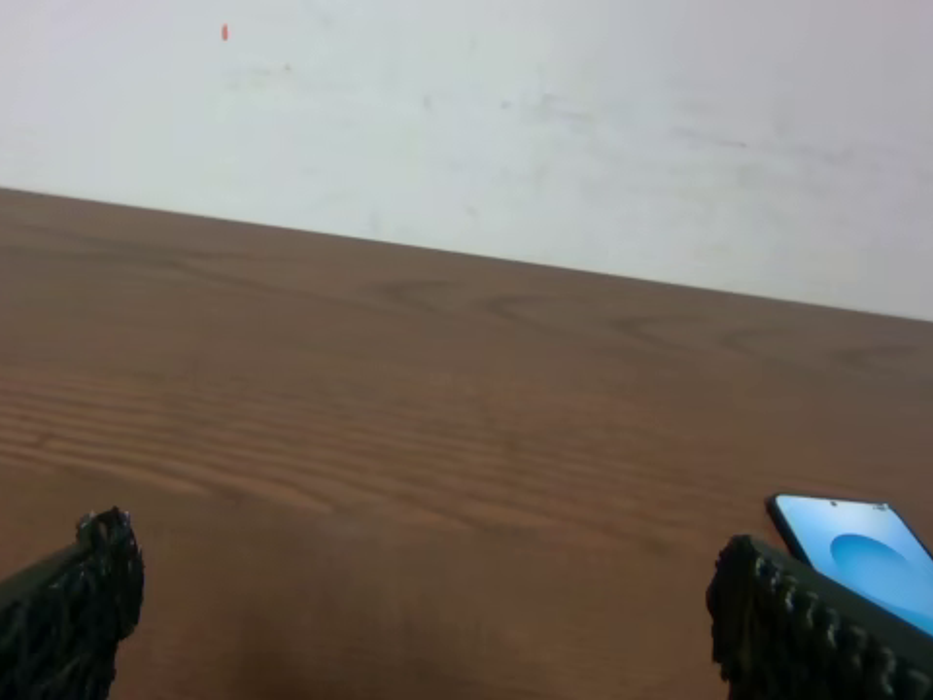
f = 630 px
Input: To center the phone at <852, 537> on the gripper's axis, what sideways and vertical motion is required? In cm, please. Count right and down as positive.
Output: 23.0, 16.7
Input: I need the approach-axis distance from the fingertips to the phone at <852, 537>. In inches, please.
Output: 7.4
